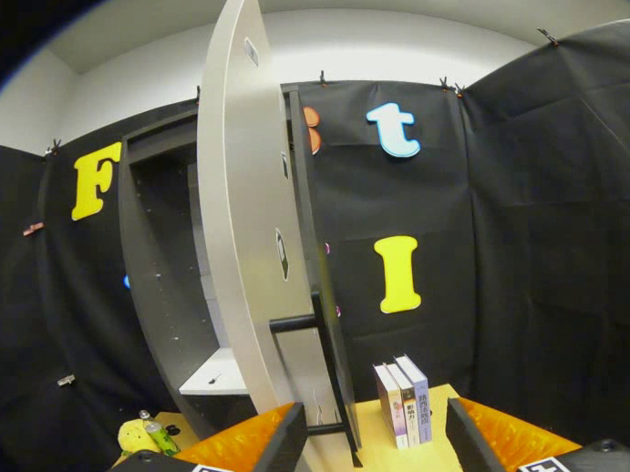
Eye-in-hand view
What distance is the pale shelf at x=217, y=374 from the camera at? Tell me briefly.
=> Estimated at 55.6 cm.
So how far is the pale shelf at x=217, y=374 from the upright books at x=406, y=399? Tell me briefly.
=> Straight line: 41.8 cm.
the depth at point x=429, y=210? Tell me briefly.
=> That's 102.0 cm.
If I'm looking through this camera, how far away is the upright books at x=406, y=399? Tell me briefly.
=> The upright books at x=406, y=399 sits about 52.9 cm away.
